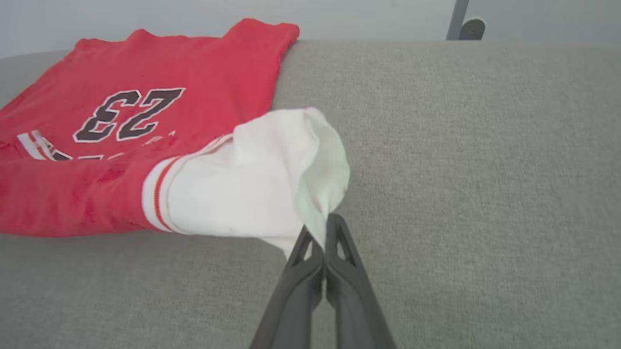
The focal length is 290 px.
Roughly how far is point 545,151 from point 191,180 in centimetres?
26.4

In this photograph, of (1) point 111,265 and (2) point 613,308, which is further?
(1) point 111,265

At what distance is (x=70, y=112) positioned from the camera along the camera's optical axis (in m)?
0.318

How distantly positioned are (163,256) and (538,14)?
2.276 feet

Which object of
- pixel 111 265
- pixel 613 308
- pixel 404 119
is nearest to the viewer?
pixel 613 308

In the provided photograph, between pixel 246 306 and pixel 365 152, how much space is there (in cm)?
14.9

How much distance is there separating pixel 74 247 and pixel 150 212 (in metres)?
0.145

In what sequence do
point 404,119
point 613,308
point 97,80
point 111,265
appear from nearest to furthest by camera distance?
point 613,308 < point 111,265 < point 404,119 < point 97,80

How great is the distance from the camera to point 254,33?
361 millimetres

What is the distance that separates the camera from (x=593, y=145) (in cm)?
22.5

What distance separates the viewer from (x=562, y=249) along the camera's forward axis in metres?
0.181

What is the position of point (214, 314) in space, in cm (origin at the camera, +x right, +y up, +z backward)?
(-6.4, -9.4, -18.8)

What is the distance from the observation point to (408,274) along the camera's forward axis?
184mm

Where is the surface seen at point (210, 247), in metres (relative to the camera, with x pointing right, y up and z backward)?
(-0.074, -0.054, -0.211)

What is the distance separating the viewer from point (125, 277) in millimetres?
209

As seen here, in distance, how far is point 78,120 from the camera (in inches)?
12.02

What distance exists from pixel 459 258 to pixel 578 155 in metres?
0.142

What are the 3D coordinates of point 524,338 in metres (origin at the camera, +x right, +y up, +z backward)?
(0.128, -0.098, -0.157)

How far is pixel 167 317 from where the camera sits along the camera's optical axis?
0.626ft

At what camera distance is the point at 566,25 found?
508 millimetres

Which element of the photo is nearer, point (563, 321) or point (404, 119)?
point (563, 321)

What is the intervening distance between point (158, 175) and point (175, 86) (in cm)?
20.9

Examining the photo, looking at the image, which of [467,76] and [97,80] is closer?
[467,76]
